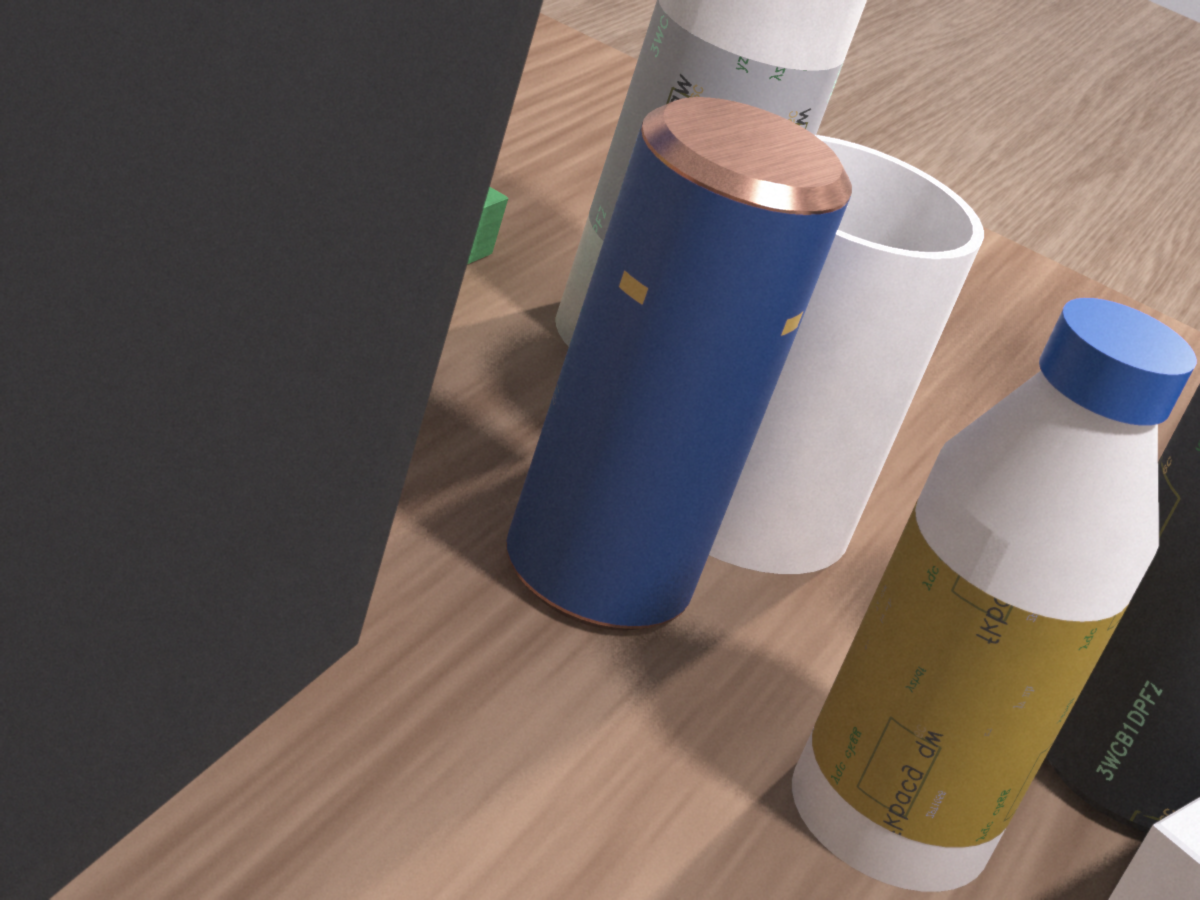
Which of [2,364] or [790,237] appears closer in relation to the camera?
[2,364]

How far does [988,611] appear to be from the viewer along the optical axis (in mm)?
429

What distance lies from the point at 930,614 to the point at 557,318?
24.5cm

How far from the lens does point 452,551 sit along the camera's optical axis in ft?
1.74

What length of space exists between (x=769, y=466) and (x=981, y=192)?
2.94 meters

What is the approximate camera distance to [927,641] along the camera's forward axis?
1.444 ft

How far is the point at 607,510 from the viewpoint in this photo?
497mm

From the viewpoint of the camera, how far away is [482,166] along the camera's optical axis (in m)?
0.29

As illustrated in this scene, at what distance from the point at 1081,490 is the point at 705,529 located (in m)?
0.12

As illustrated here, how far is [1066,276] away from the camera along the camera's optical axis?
0.82 metres

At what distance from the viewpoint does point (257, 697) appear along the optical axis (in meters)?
0.32

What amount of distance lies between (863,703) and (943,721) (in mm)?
21

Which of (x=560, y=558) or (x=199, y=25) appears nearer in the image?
(x=199, y=25)

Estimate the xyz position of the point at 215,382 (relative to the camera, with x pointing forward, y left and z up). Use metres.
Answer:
(0.249, 0.049, 0.009)

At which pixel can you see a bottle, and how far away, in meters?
[995, 606], 0.428 meters

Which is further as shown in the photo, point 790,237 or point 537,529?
point 537,529

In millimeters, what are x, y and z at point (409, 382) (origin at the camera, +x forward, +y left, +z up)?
(308, 30, 11)

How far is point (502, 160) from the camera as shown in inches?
29.50
